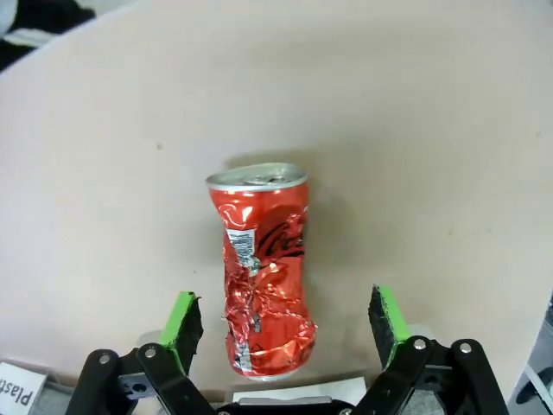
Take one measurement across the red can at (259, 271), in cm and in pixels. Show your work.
Real span ≈ 4.5 cm
Edge pixels: (225, 276), (304, 266)
Span in the image = √((304 - 225)² + (276 - 266)²) = 80 px
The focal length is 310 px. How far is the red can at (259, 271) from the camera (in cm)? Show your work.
Depth = focal length · real span / span in the image = 310 · 4.5 / 80 = 17.4 cm
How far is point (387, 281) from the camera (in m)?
0.20
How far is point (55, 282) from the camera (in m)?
0.22
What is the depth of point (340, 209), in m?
0.19
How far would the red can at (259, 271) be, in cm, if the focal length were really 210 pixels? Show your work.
Depth = focal length · real span / span in the image = 210 · 4.5 / 80 = 11.8 cm
